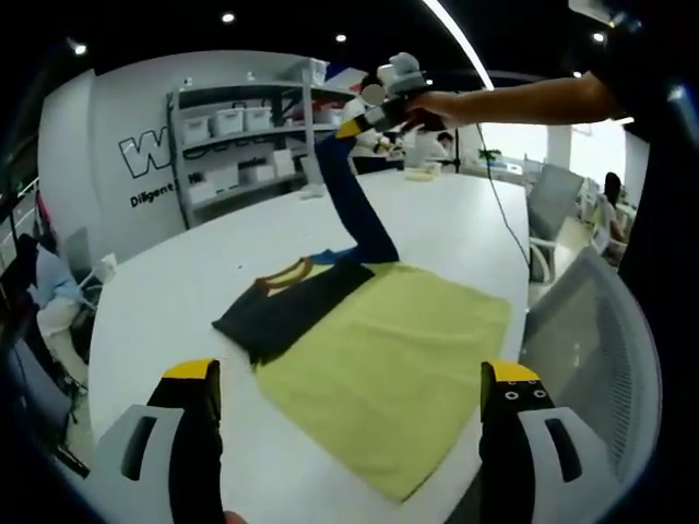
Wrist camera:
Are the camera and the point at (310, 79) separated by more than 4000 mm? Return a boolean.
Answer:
false
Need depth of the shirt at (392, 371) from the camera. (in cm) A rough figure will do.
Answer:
Approximately 26 cm.
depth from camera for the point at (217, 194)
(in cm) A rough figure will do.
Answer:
Depth: 181 cm.
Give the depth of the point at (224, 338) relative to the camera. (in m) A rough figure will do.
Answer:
Its depth is about 0.32 m.
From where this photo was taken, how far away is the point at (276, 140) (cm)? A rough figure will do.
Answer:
Roughly 268 cm.
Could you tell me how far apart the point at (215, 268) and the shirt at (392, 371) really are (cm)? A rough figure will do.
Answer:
It's about 50 cm.
